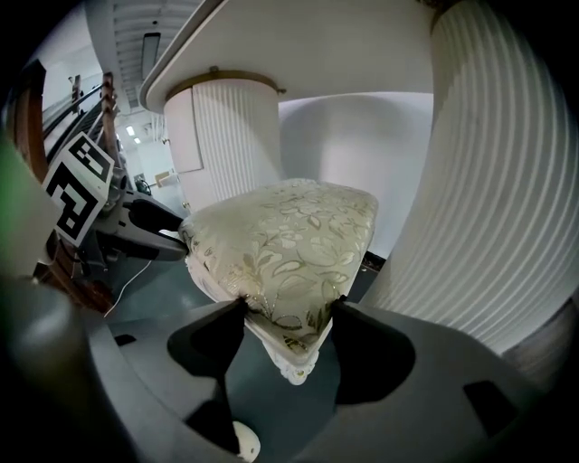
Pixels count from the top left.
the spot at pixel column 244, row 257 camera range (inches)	4.0
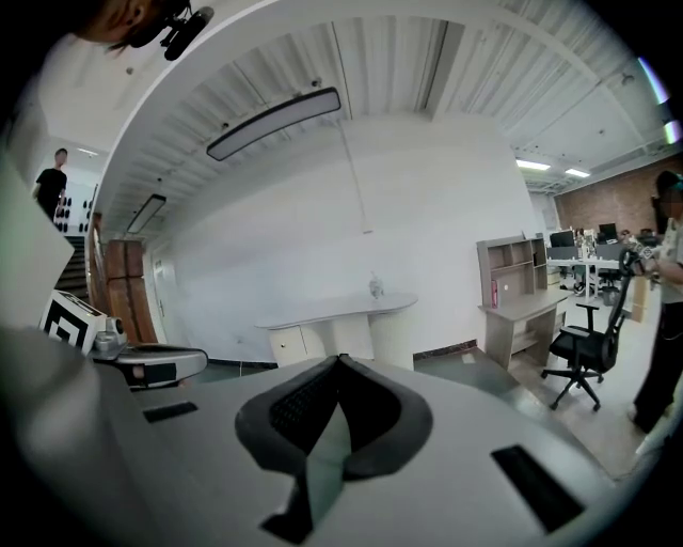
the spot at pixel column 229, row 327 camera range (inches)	67.1
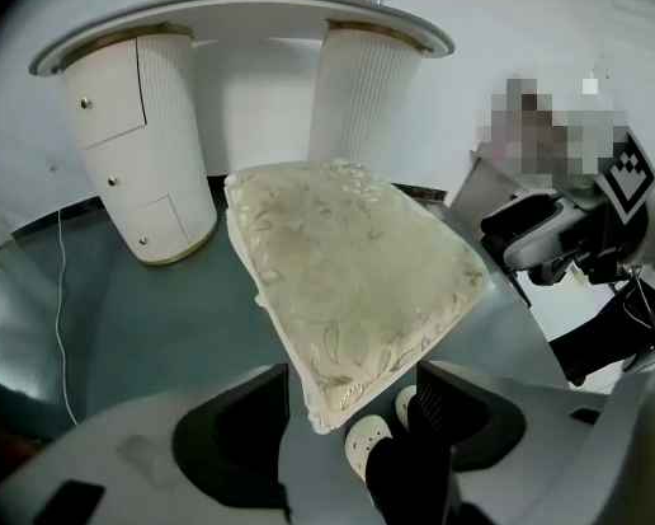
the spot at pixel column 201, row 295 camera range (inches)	22.9
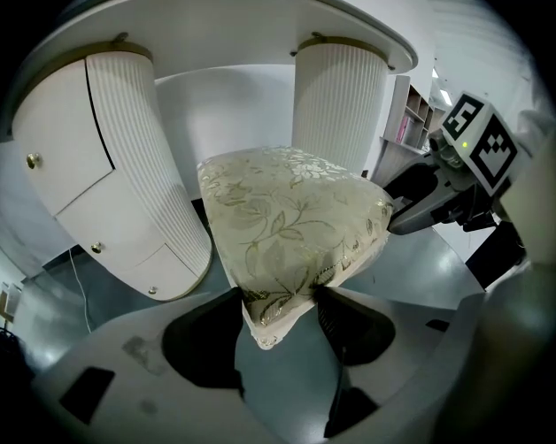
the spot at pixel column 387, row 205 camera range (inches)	5.6
